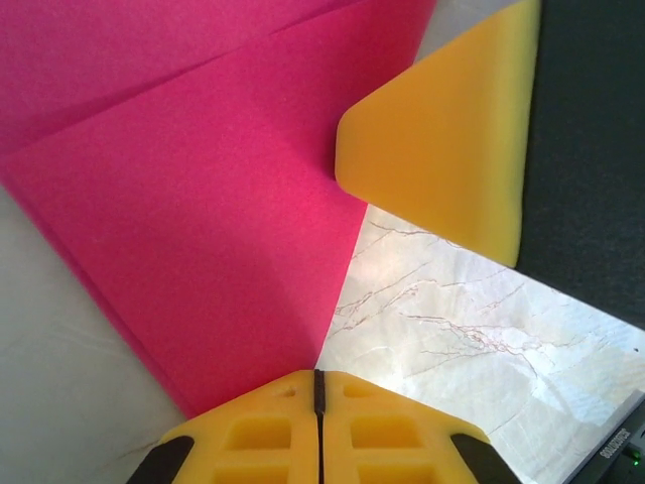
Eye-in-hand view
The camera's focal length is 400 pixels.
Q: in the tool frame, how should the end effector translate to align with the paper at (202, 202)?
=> left: 2.0 cm, then up: 4.9 cm
